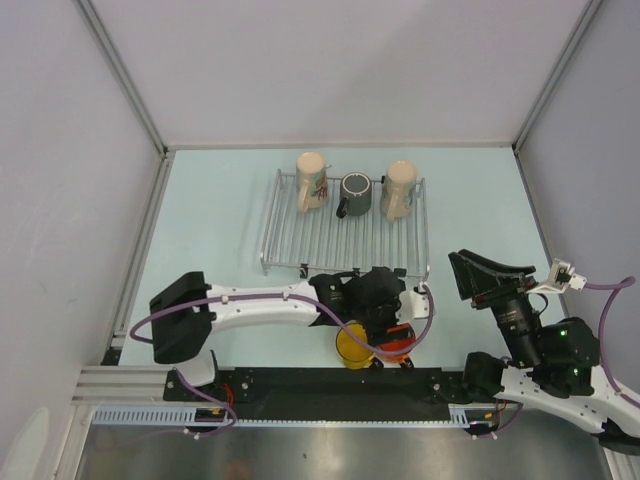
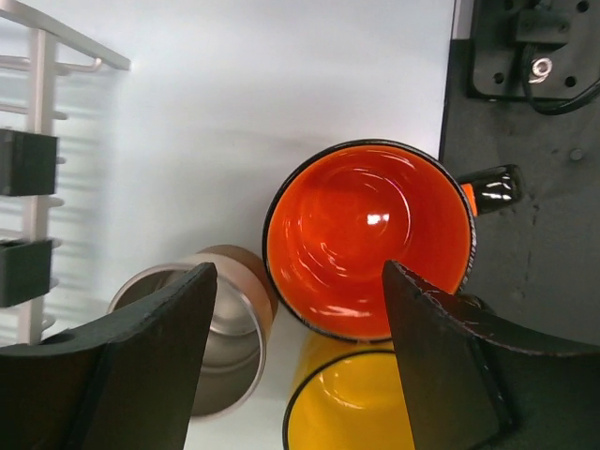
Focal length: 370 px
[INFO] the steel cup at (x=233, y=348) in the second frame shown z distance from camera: 23.0 centimetres
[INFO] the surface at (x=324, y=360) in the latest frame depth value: 16.3 centimetres
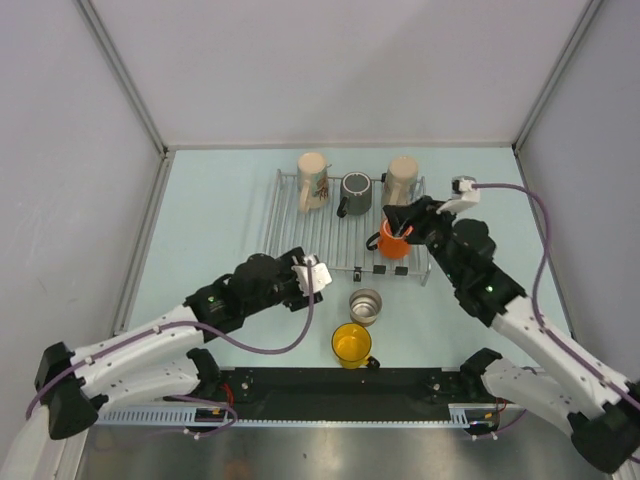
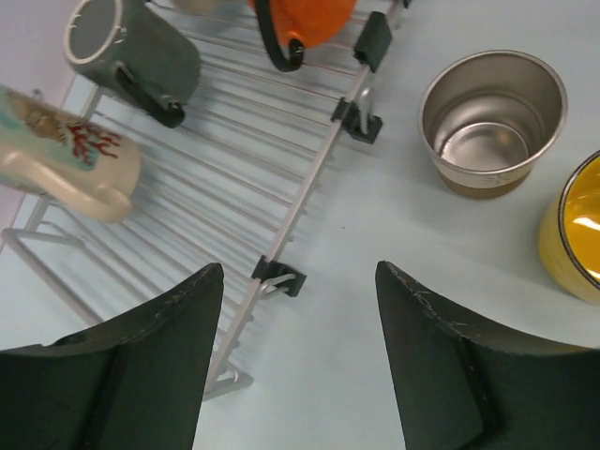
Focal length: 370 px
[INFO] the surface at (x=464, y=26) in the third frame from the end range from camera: 21.8 centimetres
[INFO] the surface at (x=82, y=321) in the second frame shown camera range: 26.3 centimetres
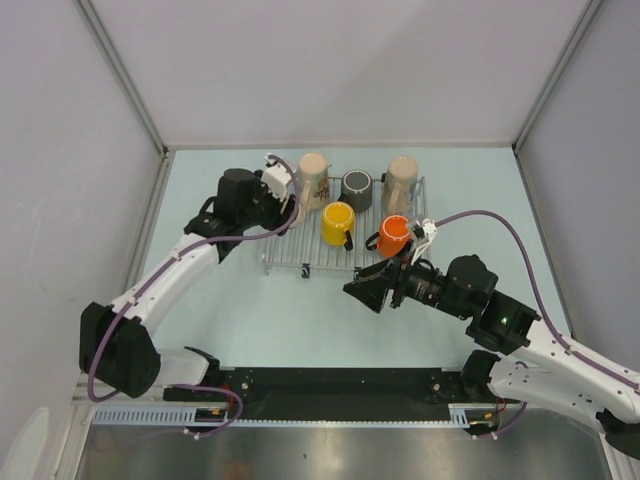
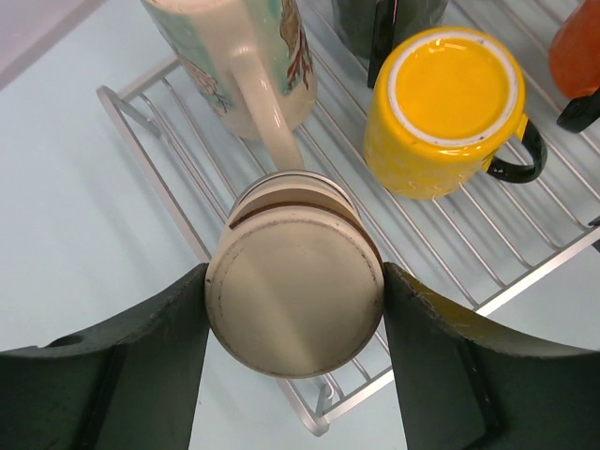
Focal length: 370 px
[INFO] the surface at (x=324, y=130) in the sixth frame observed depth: 34.0 centimetres
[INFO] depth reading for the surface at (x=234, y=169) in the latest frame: 34.7 centimetres
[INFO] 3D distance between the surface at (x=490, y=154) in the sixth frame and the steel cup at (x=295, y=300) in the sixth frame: 15.1 centimetres
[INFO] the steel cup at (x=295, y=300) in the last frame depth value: 13.2 centimetres
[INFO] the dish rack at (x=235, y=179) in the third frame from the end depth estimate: 37.6 centimetres
